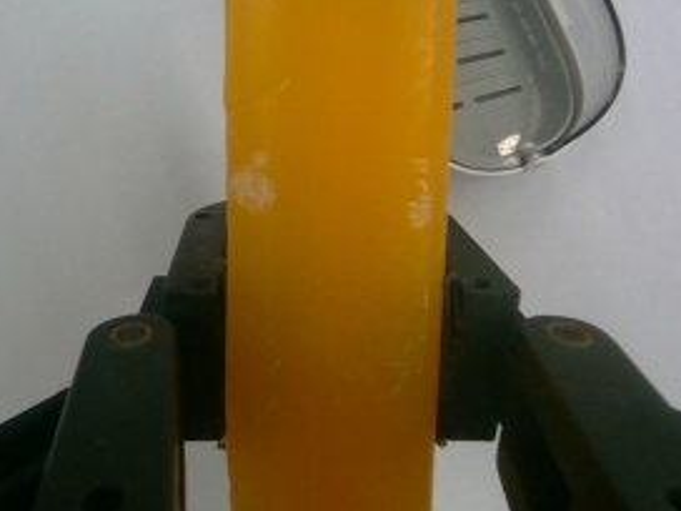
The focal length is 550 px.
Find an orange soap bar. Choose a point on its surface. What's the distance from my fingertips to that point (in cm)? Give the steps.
Where the fingertips would meet: at (312, 246), depth ≈ 11.2 cm
Orange soap bar: at (339, 21), depth ≈ 7.0 cm
Ahead = object depth − fingertip depth = 7.0 − 11.2 = -4.2 cm
Right of the fingertips ≈ 0.0 cm
Down from the fingertips ≈ -3.2 cm
Straight-line distance = √(ahead² + right² + down²) = √((-4.2)² + 0.0² + (-3.2)²) = 5.3 cm
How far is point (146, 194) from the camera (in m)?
0.228
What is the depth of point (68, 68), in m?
0.235
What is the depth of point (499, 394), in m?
0.077
